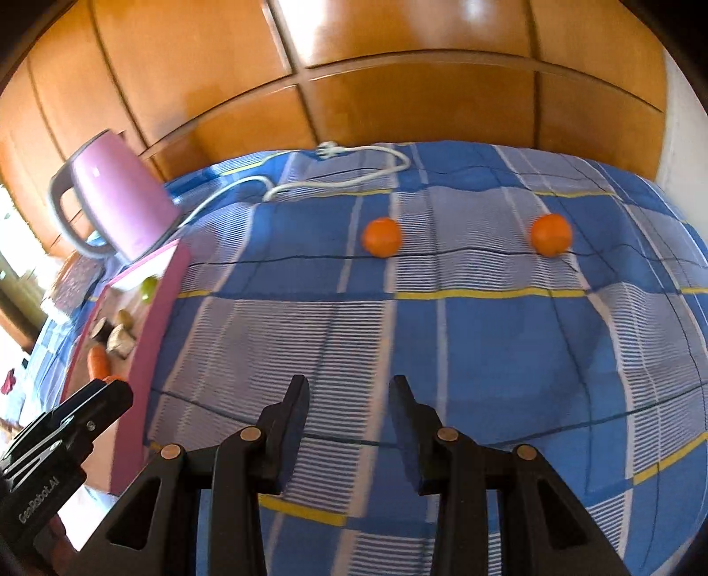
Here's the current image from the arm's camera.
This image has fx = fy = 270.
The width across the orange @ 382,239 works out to 3.3 cm.
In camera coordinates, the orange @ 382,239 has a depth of 21.6 cm.
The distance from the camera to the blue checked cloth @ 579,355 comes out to 12.9 cm.
